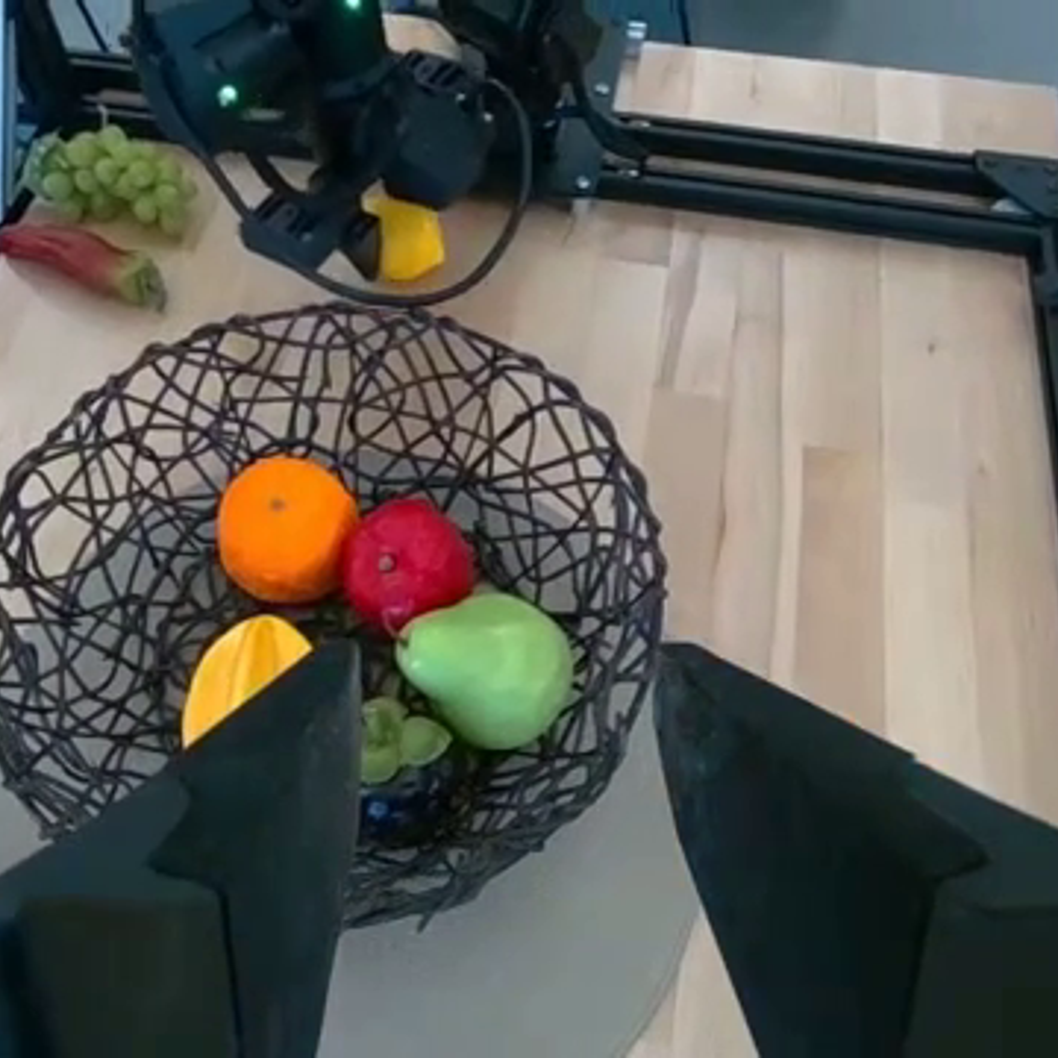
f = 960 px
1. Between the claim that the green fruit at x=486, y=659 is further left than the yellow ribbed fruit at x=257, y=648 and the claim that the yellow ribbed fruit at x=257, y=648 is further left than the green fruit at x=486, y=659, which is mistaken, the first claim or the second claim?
The first claim.
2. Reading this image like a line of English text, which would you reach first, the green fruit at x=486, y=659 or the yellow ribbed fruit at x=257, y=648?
The yellow ribbed fruit.
